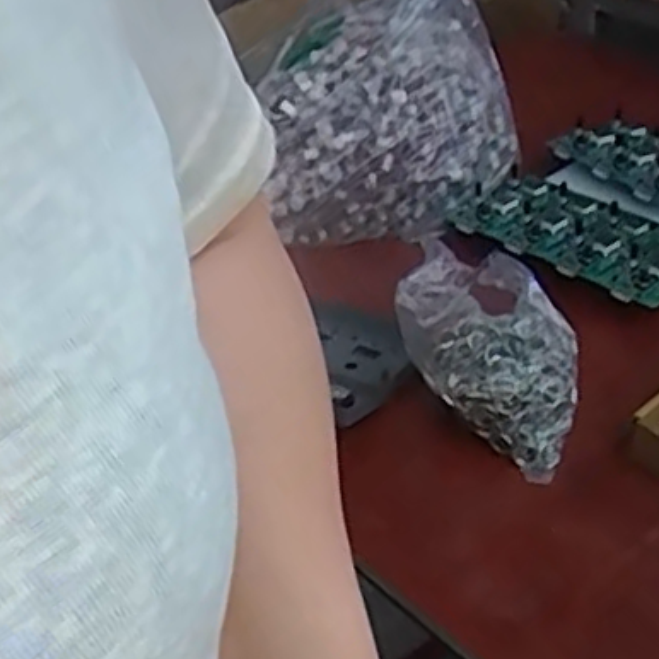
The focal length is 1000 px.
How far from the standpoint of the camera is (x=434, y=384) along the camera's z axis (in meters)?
0.741

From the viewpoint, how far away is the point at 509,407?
2.333 ft

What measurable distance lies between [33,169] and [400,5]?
31.60 inches

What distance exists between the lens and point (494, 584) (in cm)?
66.6

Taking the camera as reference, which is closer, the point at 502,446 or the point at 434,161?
the point at 502,446

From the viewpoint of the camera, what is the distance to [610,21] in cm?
129.8

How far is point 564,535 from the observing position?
0.673 metres

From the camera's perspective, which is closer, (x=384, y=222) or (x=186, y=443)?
(x=186, y=443)

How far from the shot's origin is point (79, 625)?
17.6 cm

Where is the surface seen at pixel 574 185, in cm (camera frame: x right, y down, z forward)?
(24.3, -14.2, 99.1)

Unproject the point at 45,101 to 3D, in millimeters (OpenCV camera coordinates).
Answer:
(-50, -40, 191)

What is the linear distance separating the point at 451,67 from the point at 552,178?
157 mm

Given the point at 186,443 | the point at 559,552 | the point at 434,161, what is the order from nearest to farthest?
the point at 186,443
the point at 559,552
the point at 434,161

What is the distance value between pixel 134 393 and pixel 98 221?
0.032m

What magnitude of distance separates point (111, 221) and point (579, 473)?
567 mm

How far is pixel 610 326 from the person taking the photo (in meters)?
0.829

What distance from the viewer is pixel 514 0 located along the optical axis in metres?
1.711

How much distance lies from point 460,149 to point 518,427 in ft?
1.107

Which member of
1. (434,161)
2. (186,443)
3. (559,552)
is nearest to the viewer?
(186,443)

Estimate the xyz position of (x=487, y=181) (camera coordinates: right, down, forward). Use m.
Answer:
(0.154, -0.141, 0.978)

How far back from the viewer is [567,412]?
723mm

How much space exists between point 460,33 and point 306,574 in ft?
2.488
